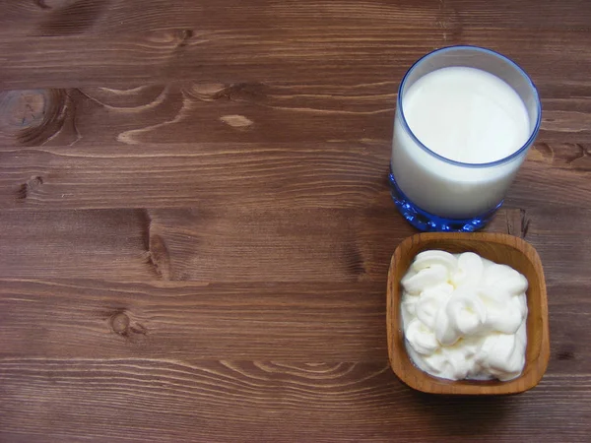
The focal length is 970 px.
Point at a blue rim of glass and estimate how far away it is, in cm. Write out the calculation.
Pixel: (494, 55)
Edges: (398, 87), (540, 124)
Size in the image = √((540 − 398)² + (124 − 87)²) = 147 px
Physical size ≈ 8.2 cm
Distance = focal length × physical size / size in the image = 970 × 8.2 / 147 = 54.1 cm
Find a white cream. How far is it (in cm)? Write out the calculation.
Pixel: (464, 316)
Edges: (413, 261), (518, 375)
Size in the image = √((518 − 413)² + (375 − 261)²) = 155 px
Physical size ≈ 8.8 cm
Distance = focal length × physical size / size in the image = 970 × 8.8 / 155 = 55.1 cm
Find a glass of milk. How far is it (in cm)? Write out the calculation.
Pixel: (459, 137)
Edges: (429, 229), (489, 50)
Size in the image = √((489 − 429)² + (229 − 50)²) = 189 px
Physical size ≈ 11.1 cm
Distance = focal length × physical size / size in the image = 970 × 11.1 / 189 = 57.0 cm
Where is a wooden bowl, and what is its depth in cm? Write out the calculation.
Pixel: (491, 252)
Edges: (445, 232), (498, 394)
Size in the image = √((498 − 445)² + (394 − 232)²) = 170 px
Physical size ≈ 9.8 cm
Distance = focal length × physical size / size in the image = 970 × 9.8 / 170 = 55.9 cm
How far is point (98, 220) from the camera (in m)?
0.64
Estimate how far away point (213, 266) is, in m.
0.63
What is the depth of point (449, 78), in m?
0.58
